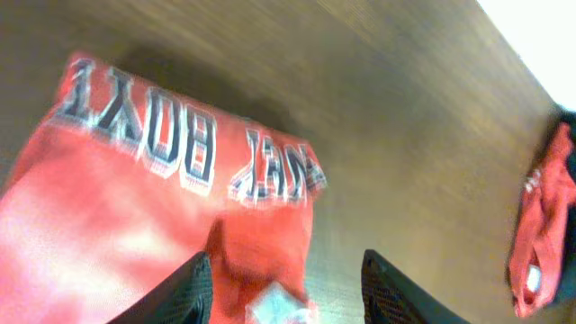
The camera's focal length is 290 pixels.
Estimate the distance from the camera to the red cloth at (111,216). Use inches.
6.0
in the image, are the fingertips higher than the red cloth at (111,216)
no
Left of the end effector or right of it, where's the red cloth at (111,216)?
left
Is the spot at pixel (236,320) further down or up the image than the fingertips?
down
